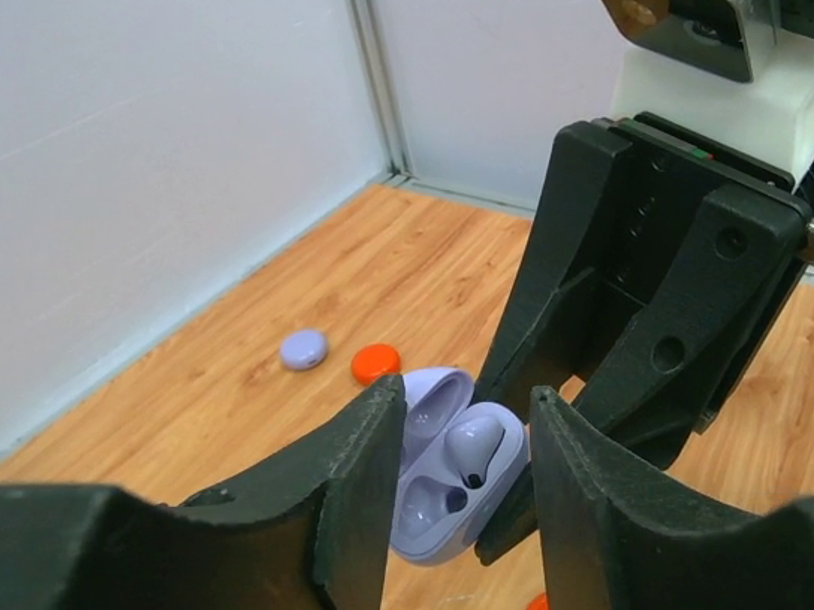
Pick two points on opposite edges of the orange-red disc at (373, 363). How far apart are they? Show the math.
True span ≈ 4.8 cm
Endpoints: (352, 372), (397, 353)
Span in the image = √((397 - 352)² + (372 - 353)²) = 49 px
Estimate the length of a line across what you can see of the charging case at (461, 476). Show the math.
True span ≈ 4.8 cm
Endpoints: (454, 556), (470, 377)
Span in the image = √((470 - 454)² + (556 - 377)²) = 180 px
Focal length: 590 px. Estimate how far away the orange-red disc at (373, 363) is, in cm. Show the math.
Distance = focal length · true span / span in the image = 590 · 4.8 / 49 = 57.8 cm
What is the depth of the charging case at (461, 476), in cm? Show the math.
Distance = focal length · true span / span in the image = 590 · 4.8 / 180 = 15.7 cm
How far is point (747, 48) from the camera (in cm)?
13.2
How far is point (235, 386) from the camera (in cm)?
60.4
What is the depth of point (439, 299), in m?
0.662
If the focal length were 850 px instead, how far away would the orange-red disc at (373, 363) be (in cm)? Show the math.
Distance = focal length · true span / span in the image = 850 · 4.8 / 49 = 83.3 cm
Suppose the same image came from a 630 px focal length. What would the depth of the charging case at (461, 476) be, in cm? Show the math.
Distance = focal length · true span / span in the image = 630 · 4.8 / 180 = 16.8 cm
